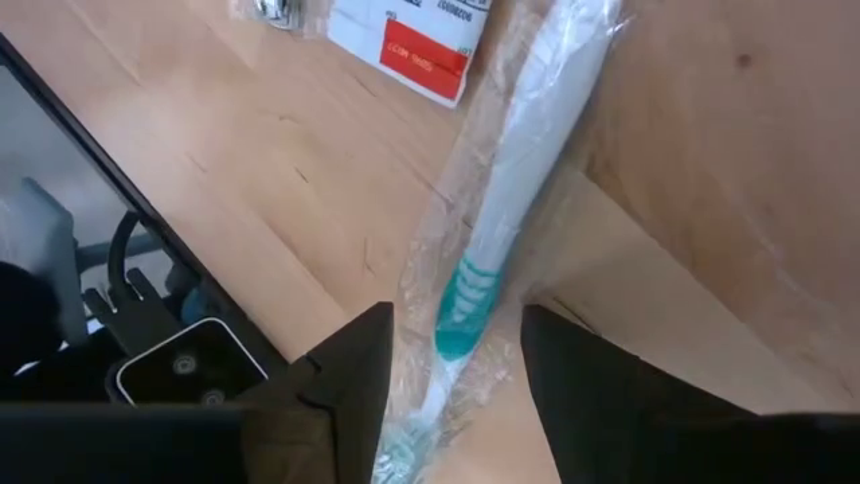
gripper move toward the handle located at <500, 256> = 0.6 cm right, 1.9 cm up, 0.6 cm back
